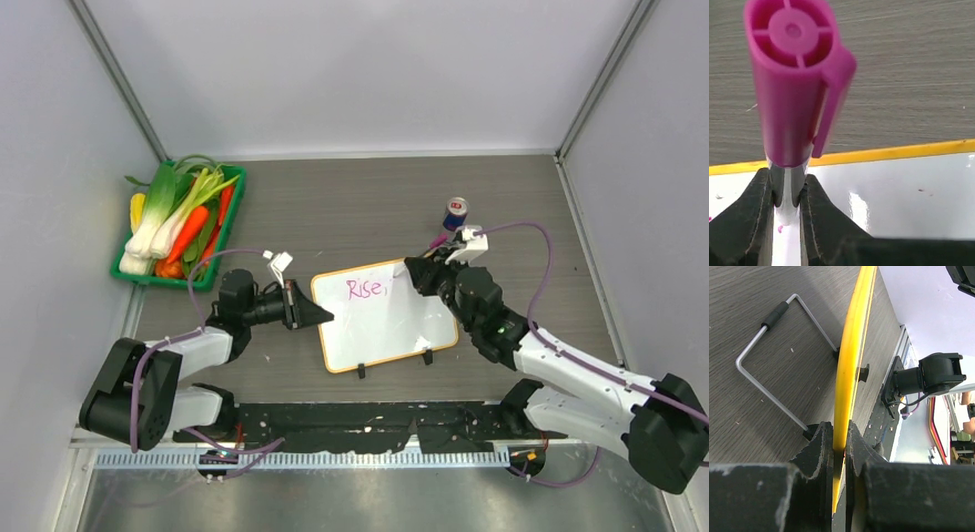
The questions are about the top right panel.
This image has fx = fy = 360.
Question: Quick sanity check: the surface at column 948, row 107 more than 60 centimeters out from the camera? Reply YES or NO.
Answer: NO

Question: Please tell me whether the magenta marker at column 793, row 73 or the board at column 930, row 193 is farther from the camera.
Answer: board

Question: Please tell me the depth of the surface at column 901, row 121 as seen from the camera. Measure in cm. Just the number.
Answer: 34.9

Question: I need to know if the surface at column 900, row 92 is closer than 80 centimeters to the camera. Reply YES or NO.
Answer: YES

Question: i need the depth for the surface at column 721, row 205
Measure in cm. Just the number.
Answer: 21.5

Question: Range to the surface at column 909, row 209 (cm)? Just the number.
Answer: 18.2

